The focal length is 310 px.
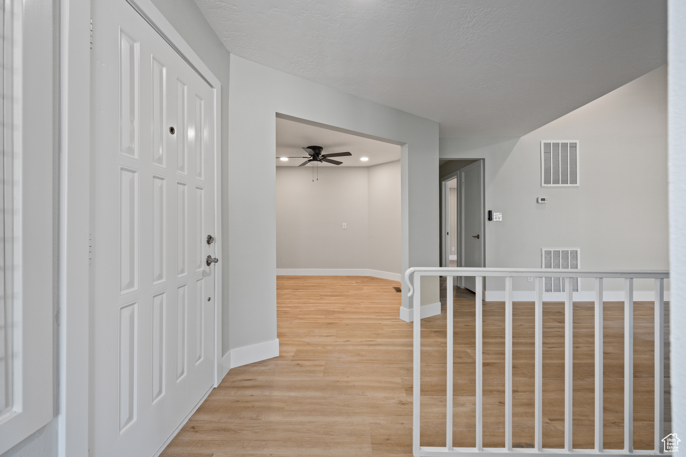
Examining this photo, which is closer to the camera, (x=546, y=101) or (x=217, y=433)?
(x=217, y=433)

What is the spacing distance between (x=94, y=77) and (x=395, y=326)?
3019 millimetres

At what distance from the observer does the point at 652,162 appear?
4.17m

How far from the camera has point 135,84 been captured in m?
1.25

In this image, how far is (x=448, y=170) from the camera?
5723 millimetres

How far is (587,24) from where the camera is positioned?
1885mm

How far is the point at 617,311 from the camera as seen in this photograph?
12.2 feet

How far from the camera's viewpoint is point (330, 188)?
6.43 m

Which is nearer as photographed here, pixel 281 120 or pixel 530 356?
pixel 530 356

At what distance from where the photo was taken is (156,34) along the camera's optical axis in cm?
139

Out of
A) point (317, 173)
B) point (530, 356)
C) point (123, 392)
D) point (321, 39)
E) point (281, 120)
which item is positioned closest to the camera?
point (123, 392)

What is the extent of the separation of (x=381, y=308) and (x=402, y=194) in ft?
4.85

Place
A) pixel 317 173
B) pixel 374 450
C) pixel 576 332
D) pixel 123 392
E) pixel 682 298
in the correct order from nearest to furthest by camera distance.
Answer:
pixel 682 298, pixel 123 392, pixel 374 450, pixel 576 332, pixel 317 173

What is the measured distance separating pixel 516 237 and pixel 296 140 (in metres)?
3.48

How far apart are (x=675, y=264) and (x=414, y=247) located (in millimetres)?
3306

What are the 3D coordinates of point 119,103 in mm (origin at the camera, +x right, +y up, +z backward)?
(-858, 479, -1173)

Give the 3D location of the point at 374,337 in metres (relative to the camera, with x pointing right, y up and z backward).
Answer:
(0.30, -1.04, -2.88)

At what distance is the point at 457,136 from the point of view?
171 inches

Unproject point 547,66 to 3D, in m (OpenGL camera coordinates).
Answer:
(1.62, 1.28, -2.41)

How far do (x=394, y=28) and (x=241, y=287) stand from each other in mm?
2056

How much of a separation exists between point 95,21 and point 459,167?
16.9ft

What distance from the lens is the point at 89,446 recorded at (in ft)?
3.39

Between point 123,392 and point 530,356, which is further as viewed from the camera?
point 530,356
